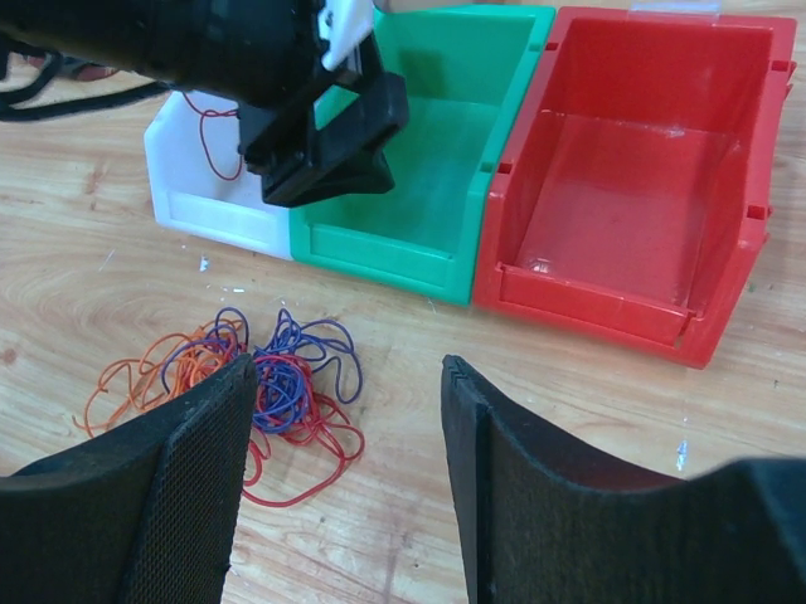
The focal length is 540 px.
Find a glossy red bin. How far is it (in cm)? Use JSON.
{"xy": [626, 213], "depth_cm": 33.2}
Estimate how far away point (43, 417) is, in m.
0.386
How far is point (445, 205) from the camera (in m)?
0.372
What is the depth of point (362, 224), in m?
0.381
